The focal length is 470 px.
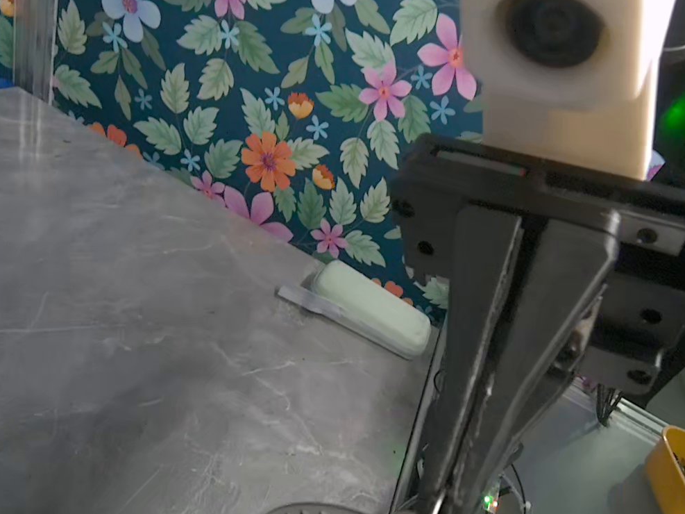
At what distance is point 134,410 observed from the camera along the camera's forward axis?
1.510ft

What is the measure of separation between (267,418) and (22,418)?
0.620 feet

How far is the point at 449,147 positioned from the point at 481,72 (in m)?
0.06

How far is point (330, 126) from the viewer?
72.4 cm

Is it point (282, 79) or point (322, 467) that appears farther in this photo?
point (282, 79)

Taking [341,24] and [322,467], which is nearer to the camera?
[322,467]

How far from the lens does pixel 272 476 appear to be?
447 mm

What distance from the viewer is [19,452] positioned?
40.7 cm

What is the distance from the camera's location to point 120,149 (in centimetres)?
77.4

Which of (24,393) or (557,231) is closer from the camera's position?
(557,231)

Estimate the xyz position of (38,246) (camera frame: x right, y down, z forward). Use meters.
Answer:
(-0.308, -0.008, 0.576)

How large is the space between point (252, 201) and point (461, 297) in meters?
0.72

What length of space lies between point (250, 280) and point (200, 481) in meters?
0.27

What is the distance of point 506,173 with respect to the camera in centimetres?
13.7

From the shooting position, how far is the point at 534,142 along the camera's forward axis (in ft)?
0.44

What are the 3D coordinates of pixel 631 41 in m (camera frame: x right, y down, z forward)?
(0.049, -0.035, 0.072)

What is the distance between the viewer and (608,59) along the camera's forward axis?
78 millimetres

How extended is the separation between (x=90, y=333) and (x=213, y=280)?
14.7 cm

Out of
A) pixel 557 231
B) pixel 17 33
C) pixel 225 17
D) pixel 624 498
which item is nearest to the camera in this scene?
pixel 557 231

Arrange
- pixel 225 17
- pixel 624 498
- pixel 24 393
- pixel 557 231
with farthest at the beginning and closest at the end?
pixel 225 17, pixel 624 498, pixel 24 393, pixel 557 231

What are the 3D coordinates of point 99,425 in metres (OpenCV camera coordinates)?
(-0.197, 0.135, 0.441)

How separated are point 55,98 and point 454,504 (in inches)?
36.76

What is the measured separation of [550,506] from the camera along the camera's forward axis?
50.6cm
